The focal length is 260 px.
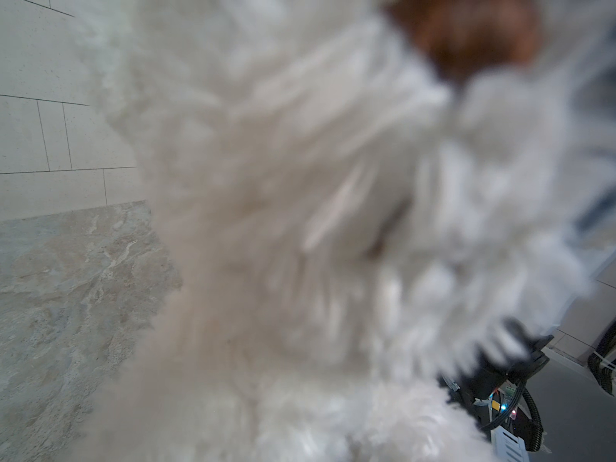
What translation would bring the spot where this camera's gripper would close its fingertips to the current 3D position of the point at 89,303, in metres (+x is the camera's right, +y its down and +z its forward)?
(-0.305, 0.042, 0.245)

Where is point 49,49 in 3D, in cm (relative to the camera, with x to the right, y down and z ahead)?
(-44.7, -29.4, 41.5)

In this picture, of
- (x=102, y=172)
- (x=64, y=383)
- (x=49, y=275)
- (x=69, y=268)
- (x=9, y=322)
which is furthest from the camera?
(x=102, y=172)

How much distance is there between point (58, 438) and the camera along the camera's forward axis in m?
0.207

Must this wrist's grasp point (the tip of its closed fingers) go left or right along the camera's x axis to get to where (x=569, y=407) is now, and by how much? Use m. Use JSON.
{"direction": "right", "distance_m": 0.459}

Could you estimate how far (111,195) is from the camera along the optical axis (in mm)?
583

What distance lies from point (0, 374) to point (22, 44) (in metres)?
0.474

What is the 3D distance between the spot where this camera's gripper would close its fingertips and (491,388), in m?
0.442

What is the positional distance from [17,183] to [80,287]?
0.272 m

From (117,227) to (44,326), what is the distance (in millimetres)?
253

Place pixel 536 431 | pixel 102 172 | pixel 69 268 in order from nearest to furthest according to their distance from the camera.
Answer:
pixel 69 268, pixel 536 431, pixel 102 172

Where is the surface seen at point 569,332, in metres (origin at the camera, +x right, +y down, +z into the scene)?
(0.573, 0.211, 0.629)

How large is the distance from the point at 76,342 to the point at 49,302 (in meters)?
0.087

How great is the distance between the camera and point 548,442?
404mm

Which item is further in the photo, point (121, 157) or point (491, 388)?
point (121, 157)

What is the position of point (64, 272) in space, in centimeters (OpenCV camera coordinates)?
(-38.6, 6.0, 36.4)

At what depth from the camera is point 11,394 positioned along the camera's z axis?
0.723 feet

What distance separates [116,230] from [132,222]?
4.2cm

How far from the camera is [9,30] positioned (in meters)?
0.371

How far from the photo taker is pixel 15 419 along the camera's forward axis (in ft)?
0.676

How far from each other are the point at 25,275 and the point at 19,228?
0.449 feet

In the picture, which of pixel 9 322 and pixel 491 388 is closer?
pixel 9 322

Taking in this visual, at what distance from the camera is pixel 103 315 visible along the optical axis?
326mm

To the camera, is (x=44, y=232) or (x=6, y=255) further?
(x=44, y=232)

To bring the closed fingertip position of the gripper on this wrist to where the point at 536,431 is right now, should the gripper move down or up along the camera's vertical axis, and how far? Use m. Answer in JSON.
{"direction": "down", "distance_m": 0.220}

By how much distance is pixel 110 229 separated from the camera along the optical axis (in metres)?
0.489

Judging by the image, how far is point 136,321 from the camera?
0.338 meters
